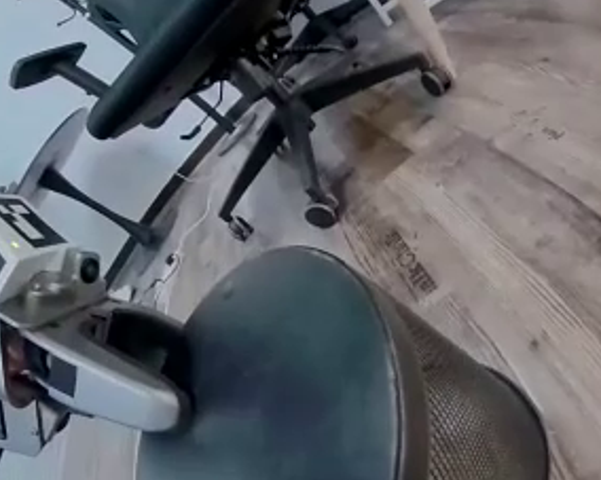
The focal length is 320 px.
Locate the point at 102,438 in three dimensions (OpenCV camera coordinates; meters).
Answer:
(-0.813, 0.709, 1.010)

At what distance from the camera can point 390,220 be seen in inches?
21.87

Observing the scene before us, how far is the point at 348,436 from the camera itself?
0.247 ft

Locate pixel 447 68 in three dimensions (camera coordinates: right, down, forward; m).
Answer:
(0.308, -0.401, 0.681)

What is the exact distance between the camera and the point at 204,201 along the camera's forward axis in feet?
5.179

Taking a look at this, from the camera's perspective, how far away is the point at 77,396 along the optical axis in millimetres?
133

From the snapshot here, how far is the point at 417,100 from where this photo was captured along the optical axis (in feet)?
2.495

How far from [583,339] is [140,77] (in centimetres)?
72.3

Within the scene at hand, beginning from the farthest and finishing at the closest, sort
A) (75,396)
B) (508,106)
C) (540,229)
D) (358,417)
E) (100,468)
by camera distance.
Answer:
(100,468) → (508,106) → (540,229) → (75,396) → (358,417)

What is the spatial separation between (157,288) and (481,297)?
115.3 cm

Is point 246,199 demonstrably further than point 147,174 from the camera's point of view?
No

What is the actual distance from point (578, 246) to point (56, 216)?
109.62 inches

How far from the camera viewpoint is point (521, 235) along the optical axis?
14.22 inches

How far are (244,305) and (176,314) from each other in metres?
1.002

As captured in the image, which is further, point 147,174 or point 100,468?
point 147,174

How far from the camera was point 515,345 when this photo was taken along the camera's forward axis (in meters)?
0.284

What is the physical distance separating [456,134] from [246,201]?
733mm

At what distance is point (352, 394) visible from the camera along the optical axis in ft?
0.272

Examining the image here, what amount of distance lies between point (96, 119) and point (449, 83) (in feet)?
2.354

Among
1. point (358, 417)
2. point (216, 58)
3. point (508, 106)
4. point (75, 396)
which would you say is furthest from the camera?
point (216, 58)

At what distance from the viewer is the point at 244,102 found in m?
2.136

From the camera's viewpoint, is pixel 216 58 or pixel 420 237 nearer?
pixel 420 237

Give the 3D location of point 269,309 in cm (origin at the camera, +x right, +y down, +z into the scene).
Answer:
(-1.2, 2.6, 12.0)
